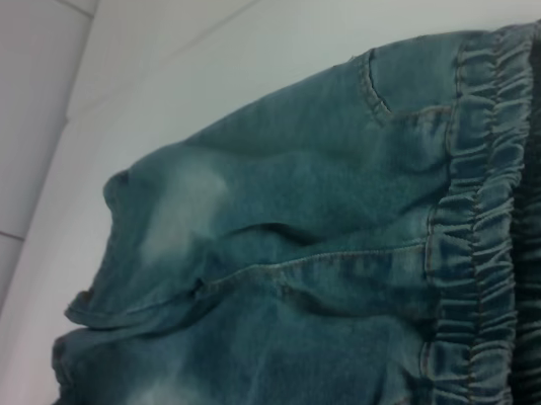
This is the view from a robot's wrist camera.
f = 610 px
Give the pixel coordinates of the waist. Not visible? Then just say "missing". (501, 223)
